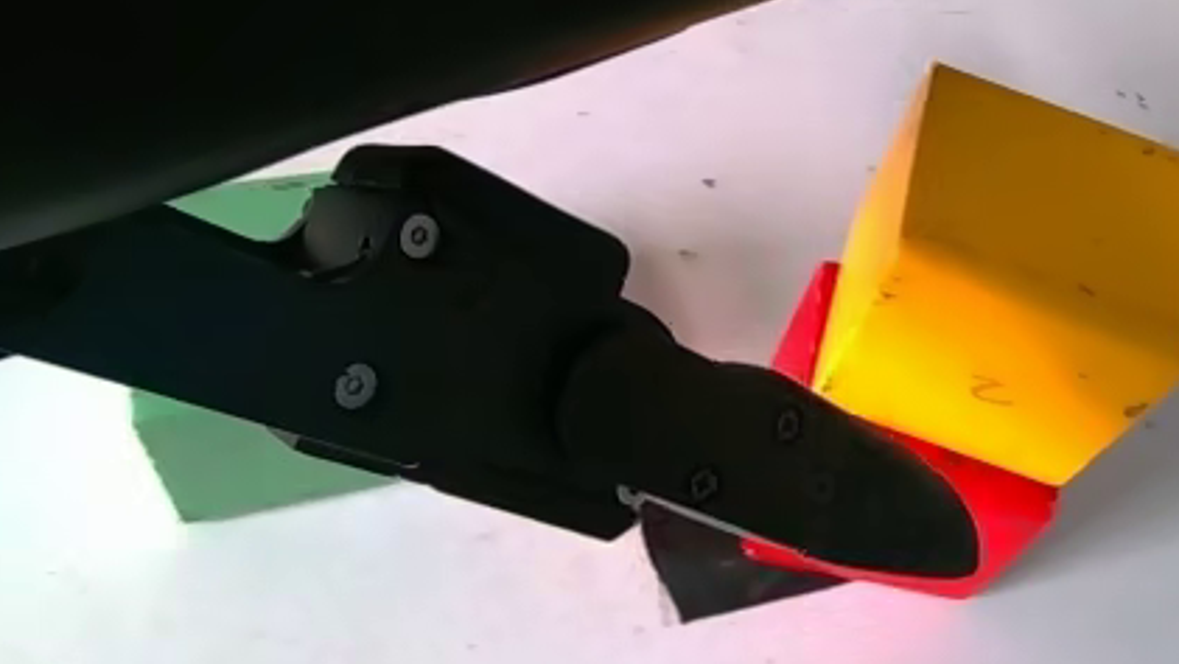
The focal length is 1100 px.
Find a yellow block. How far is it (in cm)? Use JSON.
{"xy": [1015, 306], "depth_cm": 16.7}
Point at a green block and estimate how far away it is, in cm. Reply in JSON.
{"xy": [219, 466], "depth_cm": 19.5}
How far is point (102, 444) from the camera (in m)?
0.222
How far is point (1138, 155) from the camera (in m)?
0.186
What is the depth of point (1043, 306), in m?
0.167
